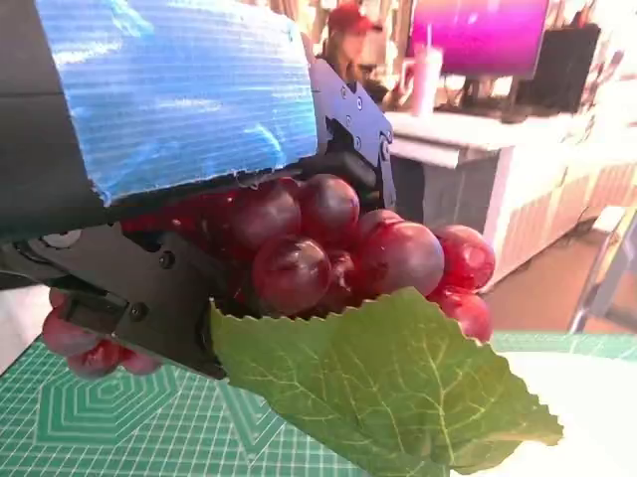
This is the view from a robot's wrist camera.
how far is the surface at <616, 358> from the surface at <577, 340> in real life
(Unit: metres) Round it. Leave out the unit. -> 0.03
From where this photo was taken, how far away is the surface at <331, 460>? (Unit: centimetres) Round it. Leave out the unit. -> 26
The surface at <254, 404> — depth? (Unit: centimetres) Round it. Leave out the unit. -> 31
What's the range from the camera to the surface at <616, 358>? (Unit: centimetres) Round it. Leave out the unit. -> 36
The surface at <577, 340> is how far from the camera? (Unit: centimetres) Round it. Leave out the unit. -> 38
